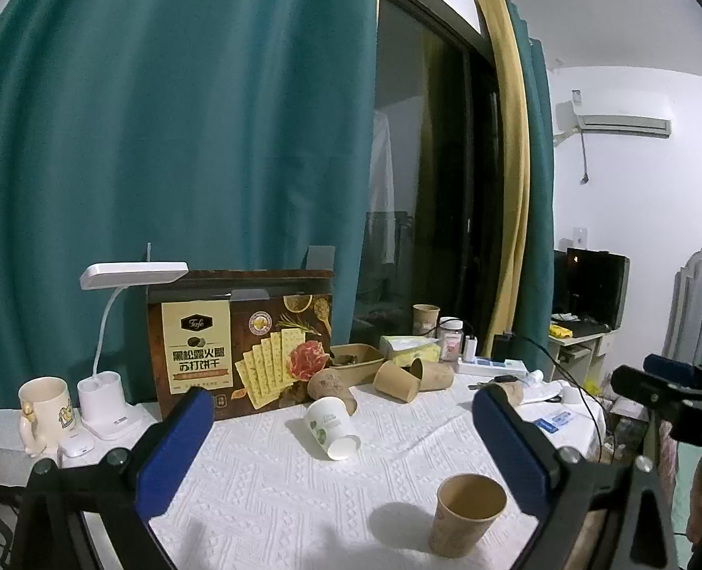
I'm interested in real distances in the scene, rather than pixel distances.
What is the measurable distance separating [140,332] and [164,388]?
0.14 m

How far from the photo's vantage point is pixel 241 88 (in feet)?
1.63

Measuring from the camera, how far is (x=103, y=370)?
1.440 ft

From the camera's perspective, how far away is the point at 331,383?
54.4 centimetres

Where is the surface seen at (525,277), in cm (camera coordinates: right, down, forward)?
(73.0, -3.6, 115.4)

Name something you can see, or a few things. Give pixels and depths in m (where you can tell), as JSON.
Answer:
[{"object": "brown paper cup", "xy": [469, 515]}, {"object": "brown cracker box", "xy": [244, 349], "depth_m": 0.489}, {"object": "white paper cup", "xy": [333, 429], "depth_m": 0.411}, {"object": "white tablecloth", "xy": [270, 510], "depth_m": 0.292}, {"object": "white desk lamp", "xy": [102, 397], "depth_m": 0.361}, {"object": "cream mug", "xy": [45, 409]}]

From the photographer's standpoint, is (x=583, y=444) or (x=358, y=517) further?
(x=583, y=444)

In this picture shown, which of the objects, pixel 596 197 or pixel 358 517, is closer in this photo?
pixel 358 517

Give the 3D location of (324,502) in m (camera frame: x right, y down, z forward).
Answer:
(-0.032, 0.273, 0.319)

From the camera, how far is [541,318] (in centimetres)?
110.3

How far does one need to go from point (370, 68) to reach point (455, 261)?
0.95 metres

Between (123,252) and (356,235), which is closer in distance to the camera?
(123,252)

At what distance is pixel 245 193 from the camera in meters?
0.58

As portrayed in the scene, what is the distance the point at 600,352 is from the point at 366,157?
1.71 meters

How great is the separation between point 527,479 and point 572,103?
2673 mm

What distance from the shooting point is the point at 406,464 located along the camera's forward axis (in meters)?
0.40

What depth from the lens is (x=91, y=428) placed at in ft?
1.09

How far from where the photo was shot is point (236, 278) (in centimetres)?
46.7
